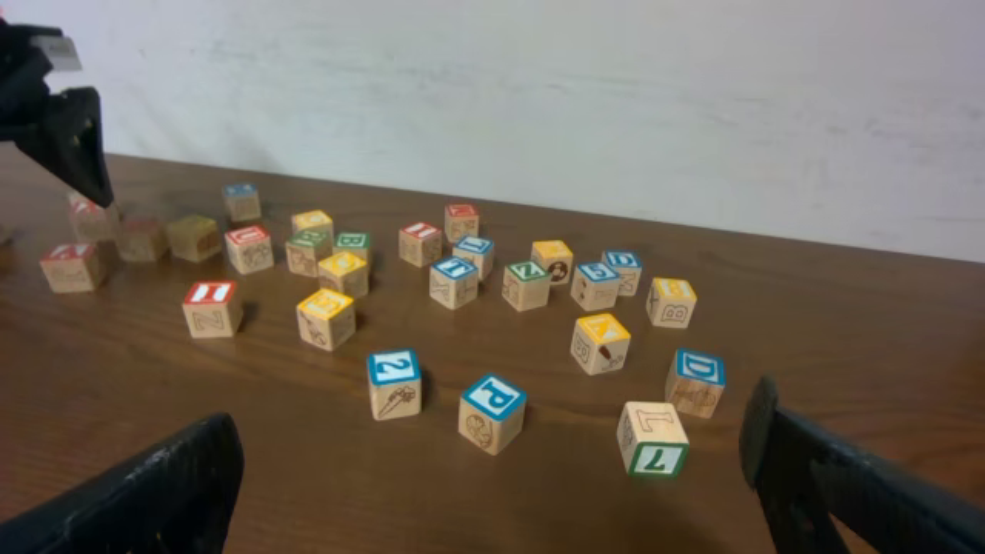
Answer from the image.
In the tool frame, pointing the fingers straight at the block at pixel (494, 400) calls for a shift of 0.3 cm right and 11.8 cm down.
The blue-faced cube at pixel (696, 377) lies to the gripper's right.
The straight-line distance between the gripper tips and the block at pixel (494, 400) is 20.2 cm.
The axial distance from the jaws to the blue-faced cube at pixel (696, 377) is 19.7 cm.
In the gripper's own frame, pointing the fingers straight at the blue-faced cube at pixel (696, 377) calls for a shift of 13.5 cm right and 12.5 cm down.
